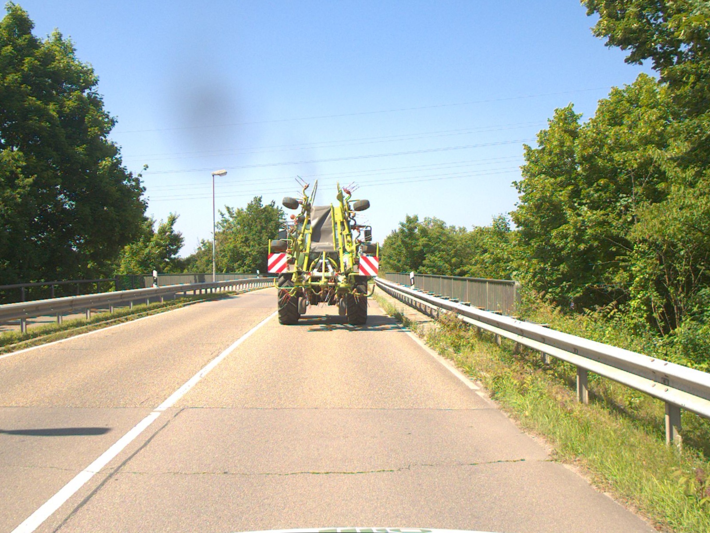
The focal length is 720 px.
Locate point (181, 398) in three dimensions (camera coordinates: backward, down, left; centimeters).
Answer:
(-796, 140, 194)

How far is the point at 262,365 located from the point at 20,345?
5.04 metres

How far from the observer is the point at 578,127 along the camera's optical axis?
18852mm

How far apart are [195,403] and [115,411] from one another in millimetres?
821

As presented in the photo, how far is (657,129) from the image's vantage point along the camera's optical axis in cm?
1693

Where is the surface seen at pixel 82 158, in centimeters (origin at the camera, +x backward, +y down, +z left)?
(-2790, -404, 1070)

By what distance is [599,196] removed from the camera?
1703 cm

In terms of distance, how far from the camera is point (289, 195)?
16703mm

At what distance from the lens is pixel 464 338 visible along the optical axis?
1205 cm

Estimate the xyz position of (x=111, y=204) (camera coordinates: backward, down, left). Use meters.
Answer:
(-30.52, -2.54, 10.46)

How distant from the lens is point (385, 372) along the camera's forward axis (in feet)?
32.8

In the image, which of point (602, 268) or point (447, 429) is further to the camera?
point (602, 268)

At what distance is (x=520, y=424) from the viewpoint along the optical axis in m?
6.84

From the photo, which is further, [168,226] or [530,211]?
[168,226]

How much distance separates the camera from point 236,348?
496 inches

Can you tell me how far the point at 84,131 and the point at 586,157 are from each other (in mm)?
20229

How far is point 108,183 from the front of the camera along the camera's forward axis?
95.7ft

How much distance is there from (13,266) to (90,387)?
1800 centimetres

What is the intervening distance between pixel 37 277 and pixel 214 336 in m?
16.8

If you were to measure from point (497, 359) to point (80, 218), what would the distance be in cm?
2245

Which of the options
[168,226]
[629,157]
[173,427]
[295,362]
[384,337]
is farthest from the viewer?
[168,226]

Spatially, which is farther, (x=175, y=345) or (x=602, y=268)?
(x=602, y=268)

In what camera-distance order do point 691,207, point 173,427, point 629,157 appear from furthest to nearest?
point 629,157 > point 691,207 > point 173,427
